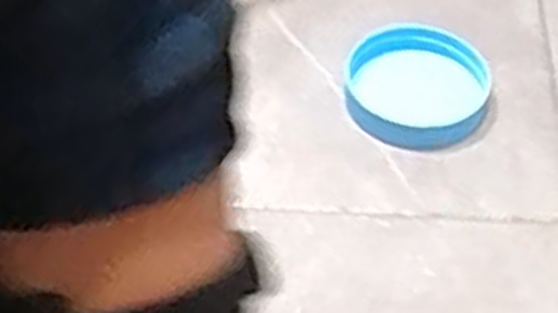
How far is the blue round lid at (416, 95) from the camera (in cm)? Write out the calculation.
Edge pixels: (342, 87), (492, 87)
Physical size: about 9.9 cm
Size in pixels = 492 - 342 = 150 px
Focal length: about 1070 px
Distance = focal length * physical size / size in pixels = 1070 * 9.9 / 150 = 70.6 cm
